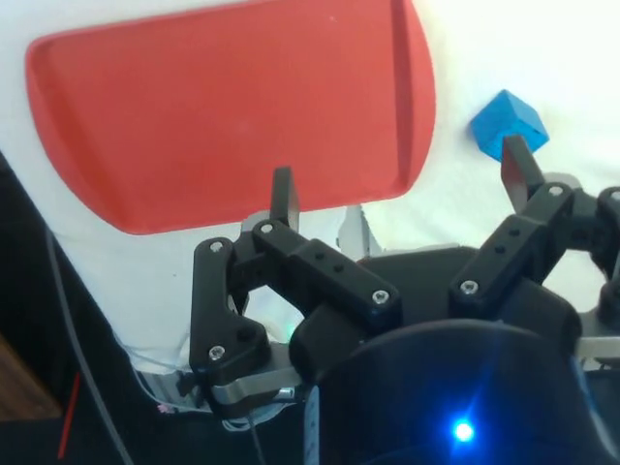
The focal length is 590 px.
Range to the spot at pixel (394, 233) (centimetres)? Roughly is fine.
75 cm

What's the depth of the spot at pixel (248, 156) in this frame (centimetres)? Roughly is fine.
65 cm

How far into the scene is the spot at pixel (22, 425), counting from the camera (centimetres)? Roughly is fine.
113 cm

How far from the camera would you say the spot at pixel (193, 398) is (centimetres)? Roughly is fine.
100 cm

Find the depth of the spot at pixel (214, 158). Answer in centimetres. Roughly is fine.
65 cm

